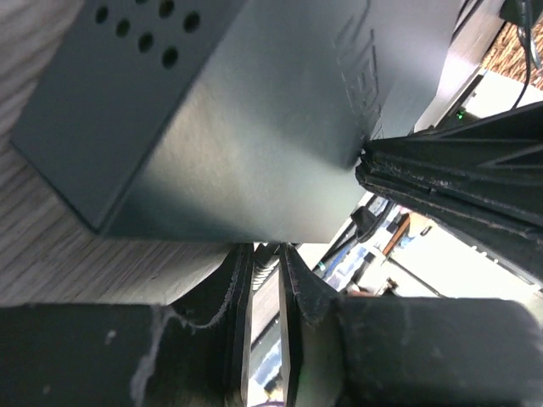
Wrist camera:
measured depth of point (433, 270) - 356.0 centimeters
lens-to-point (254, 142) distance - 6.3 centimeters
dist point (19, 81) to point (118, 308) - 3.8 centimeters
